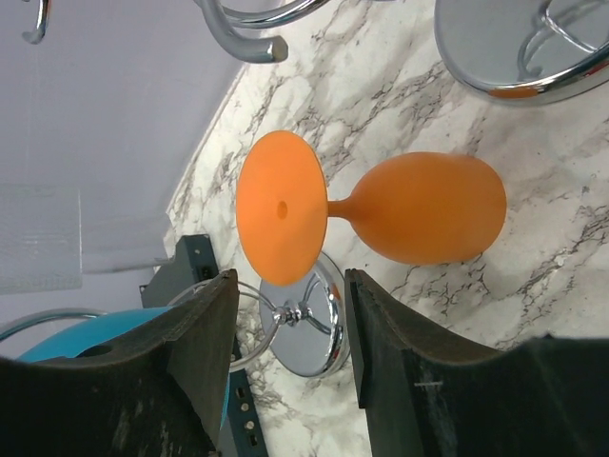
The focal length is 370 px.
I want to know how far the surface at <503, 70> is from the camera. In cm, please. about 23.6 cm
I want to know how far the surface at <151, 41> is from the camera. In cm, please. about 45.6 cm
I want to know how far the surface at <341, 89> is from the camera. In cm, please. about 37.3 cm
